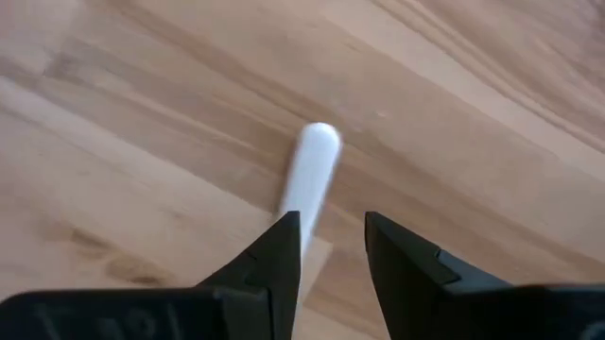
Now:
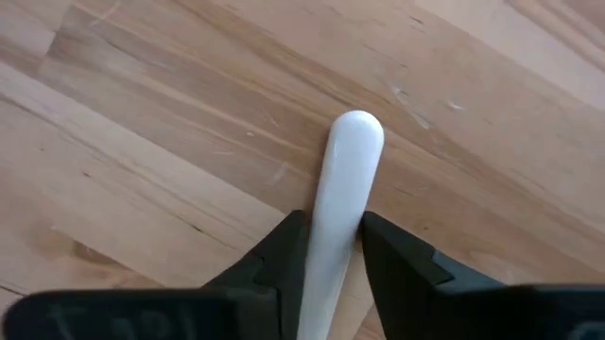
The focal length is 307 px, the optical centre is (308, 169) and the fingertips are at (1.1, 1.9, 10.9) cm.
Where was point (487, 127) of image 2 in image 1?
[407, 131]
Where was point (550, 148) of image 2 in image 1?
[457, 148]
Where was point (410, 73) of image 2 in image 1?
[347, 89]
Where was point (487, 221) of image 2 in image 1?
[410, 204]
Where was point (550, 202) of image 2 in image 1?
[460, 191]
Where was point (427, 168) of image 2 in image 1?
[360, 164]
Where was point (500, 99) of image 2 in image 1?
[417, 110]
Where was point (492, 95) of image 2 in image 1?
[411, 107]
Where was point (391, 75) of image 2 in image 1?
[333, 91]
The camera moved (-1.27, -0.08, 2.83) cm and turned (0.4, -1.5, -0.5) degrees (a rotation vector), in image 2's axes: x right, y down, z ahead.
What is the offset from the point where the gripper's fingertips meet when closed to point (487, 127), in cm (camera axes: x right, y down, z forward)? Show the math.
Match in image 1: (407, 131)
Lens distortion: small
Without the rotation = (407, 131) rotated by (-0.4, 1.5, 0.5) degrees = (416, 134)
Parallax in x = 416 - 487 = -71 px
Pixels from centre = 416 - 308 = 108 px
Depth = (focal length * move right - pixels from centre * move ahead) / parallax = (307 * (-1.27) - 108 * 2.83) / (-71) = (-389.89 - 305.64) / (-71) = -695.53 / (-71) = 9.8 cm
Right of the camera = (x - centre x) * depth / focal length = (487 - 308) * 9.8 / 307 = 5.7 cm
Down from the camera = (y - centre y) * depth / focal length = (127 - 169) * 9.8 / 307 = -1.3 cm
Offset = (right, down, depth) - fingertips = (5.7, -1.3, 9.8) - (1.1, 1.9, 10.9) = (4.6, -3.2, -1.1) cm
Between the fingers? no
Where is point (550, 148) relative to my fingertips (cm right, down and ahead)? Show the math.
Match in image 1: (457, 148)
Lens distortion: small
Without the rotation = (457, 148) rotated by (-0.4, 1.5, 0.5) degrees = (467, 151)
Parallax in x = 467 - 550 = -83 px
Pixels from centre = 467 - 308 = 159 px
Depth = (focal length * move right - pixels from centre * move ahead) / parallax = (307 * (-1.27) - 159 * 2.83) / (-83) = (-389.89 - 449.97) / (-83) = -839.86 / (-83) = 10.1 cm
Right of the camera = (x - centre x) * depth / focal length = (550 - 308) * 10.1 / 307 = 8.0 cm
Down from the camera = (y - centre y) * depth / focal length = (148 - 169) * 10.1 / 307 = -0.7 cm
Offset = (right, down, depth) - fingertips = (8.0, -0.7, 10.1) - (1.1, 1.9, 10.9) = (6.9, -2.6, -0.8) cm
Between the fingers? no
